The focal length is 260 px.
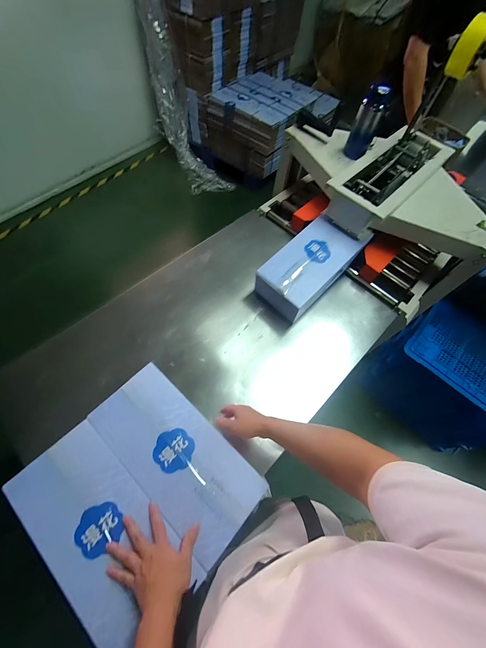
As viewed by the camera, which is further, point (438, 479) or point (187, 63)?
point (187, 63)

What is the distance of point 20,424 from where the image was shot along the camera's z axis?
681mm

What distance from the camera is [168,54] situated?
6.267ft

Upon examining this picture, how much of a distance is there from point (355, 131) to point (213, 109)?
1.70m

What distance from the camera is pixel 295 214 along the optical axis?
1.01m

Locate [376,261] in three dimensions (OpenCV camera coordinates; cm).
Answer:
(49.8, -23.1, 97.9)

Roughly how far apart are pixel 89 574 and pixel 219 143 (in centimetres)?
267.3

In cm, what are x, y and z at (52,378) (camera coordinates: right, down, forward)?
(-54.5, 15.5, 75.4)

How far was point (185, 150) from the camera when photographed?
7.828 feet

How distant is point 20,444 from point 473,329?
5.710 feet

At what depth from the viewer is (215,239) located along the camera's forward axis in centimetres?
100.2

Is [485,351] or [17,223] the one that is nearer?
[485,351]

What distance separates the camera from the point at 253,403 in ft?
2.56

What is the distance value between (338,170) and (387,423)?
134.7cm

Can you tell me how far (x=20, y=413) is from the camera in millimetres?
687

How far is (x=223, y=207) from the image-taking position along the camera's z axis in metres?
2.45

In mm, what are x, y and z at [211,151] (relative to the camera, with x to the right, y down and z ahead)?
(-277, -1530, 2333)

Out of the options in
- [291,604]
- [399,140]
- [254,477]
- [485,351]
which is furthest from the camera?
[485,351]

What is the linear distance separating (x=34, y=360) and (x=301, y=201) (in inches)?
45.26

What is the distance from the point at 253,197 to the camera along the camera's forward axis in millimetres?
2326

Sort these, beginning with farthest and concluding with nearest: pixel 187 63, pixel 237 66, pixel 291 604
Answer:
pixel 237 66 → pixel 187 63 → pixel 291 604

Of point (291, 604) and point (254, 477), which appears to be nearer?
point (291, 604)

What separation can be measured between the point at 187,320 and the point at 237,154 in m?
1.96
